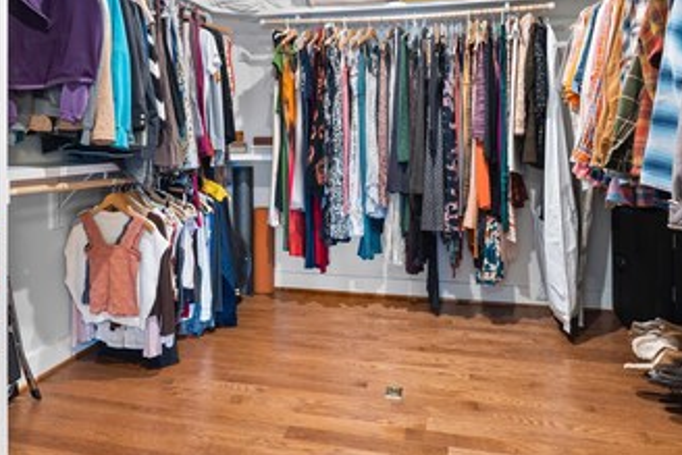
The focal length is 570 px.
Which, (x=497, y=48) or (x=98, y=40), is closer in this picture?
(x=98, y=40)

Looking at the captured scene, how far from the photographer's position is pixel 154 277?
249 centimetres

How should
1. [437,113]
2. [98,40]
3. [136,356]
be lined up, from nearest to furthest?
[98,40], [136,356], [437,113]

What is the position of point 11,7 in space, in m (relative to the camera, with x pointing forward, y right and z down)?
(1.87, -1.20, -0.80)

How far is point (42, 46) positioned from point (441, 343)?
7.73ft

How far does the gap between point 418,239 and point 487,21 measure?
134 centimetres

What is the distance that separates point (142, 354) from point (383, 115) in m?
1.82

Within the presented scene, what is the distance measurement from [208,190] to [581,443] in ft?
6.78

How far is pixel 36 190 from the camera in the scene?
2074 millimetres

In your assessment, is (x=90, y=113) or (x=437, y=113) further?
(x=437, y=113)

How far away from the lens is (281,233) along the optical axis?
401 cm

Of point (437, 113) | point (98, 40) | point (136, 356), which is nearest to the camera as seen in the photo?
point (98, 40)

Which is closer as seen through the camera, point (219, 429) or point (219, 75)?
point (219, 429)

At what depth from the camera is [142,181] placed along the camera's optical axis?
258 centimetres

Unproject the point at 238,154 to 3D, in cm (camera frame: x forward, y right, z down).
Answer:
(371, -69, -49)

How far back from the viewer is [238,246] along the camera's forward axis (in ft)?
11.7

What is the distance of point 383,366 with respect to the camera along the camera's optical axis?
2810 millimetres

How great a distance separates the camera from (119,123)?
81.8 inches

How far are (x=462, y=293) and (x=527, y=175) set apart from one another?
89 cm

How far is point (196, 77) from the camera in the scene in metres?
2.81

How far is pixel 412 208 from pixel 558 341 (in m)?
0.99

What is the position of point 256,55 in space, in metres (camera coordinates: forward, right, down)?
(3.95, -0.61, -1.24)

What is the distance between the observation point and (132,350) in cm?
277
